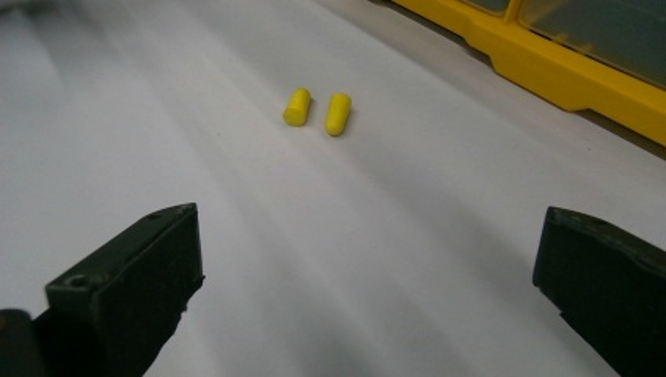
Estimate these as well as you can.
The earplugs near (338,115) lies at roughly 0.188m from the camera.
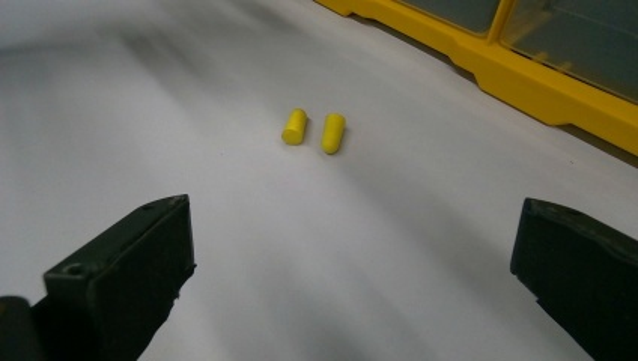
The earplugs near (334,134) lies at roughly 0.192m from the camera.
